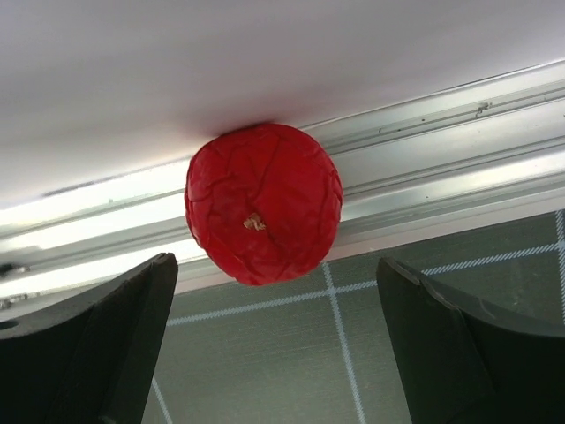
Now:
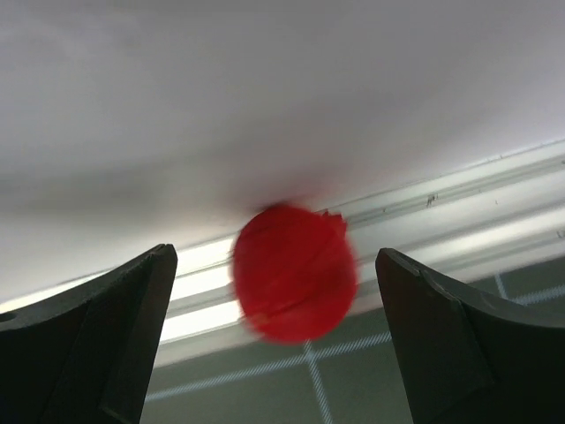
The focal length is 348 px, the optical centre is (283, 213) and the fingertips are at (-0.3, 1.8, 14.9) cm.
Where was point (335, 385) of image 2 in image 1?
[356, 318]
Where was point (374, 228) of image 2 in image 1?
[392, 148]
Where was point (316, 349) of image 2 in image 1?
[338, 284]
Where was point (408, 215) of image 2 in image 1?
[446, 128]
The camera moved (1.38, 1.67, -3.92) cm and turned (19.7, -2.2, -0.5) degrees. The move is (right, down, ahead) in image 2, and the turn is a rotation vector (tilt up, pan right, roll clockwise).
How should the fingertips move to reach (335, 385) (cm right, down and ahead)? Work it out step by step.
In image 1: (356, 318)
Lens distortion: small
With the camera's turn undone = (356, 318) rotated by (-19.7, 2.2, 0.5) degrees = (384, 473)
Parallax in y = 473 - 385 = 88 px
Pixels from centre = 473 - 213 = 260 px
Depth = (focal length × move down - pixels from centre × move ahead) / parallax = (348 × 1.67 - 260 × (-3.92)) / 88 = (581.16 - (-1019.2)) / 88 = 1600.36 / 88 = 18.2 cm
Right of the camera = (x - centre x) × depth / focal length = (335 - 283) × 18.2 / 348 = 2.7 cm
Down from the camera = (y - centre y) × depth / focal length = (385 - 213) × 18.2 / 348 = 9.0 cm
From the fingertips = (right, down, depth) - fingertips = (2.7, 9.0, 18.2) - (-0.3, 1.8, 14.9) = (3.0, 7.2, 3.3) cm
Between the fingers? no
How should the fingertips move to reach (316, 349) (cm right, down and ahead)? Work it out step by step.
In image 1: (338, 284)
Lens distortion: small
With the camera's turn undone = (338, 284) rotated by (-19.7, 2.2, 0.5) degrees = (360, 426)
Parallax in y = 426 - 349 = 77 px
Pixels from centre = 426 - 213 = 213 px
Depth = (focal length × move down - pixels from centre × move ahead) / parallax = (348 × 1.67 - 213 × (-3.92)) / 77 = (581.16 - (-834.96)) / 77 = 1416.12 / 77 = 18.4 cm
Right of the camera = (x - centre x) × depth / focal length = (316 - 283) × 18.4 / 348 = 1.7 cm
Down from the camera = (y - centre y) × depth / focal length = (349 - 213) × 18.4 / 348 = 7.2 cm
From the fingertips = (right, down, depth) - fingertips = (1.7, 7.2, 18.4) - (-0.3, 1.8, 14.9) = (2.0, 5.4, 3.5) cm
Between the fingers? no
